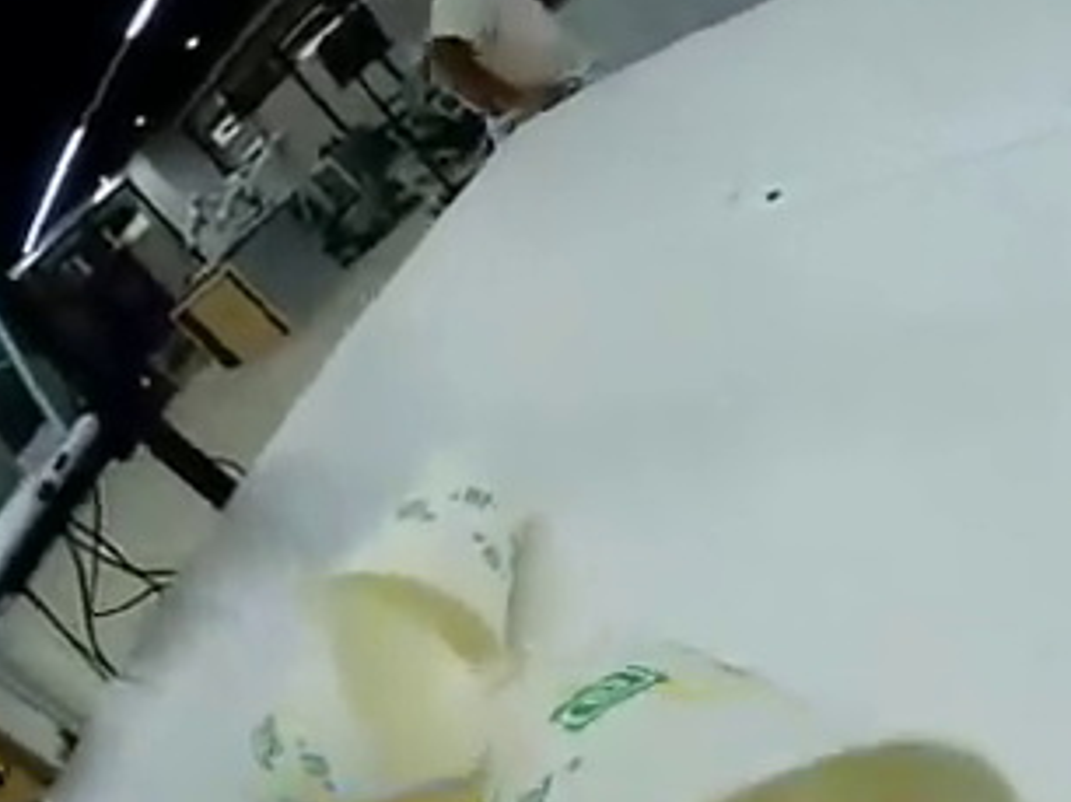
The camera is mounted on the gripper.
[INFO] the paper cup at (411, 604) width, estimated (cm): 6.5
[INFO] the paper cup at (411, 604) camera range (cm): 24.9
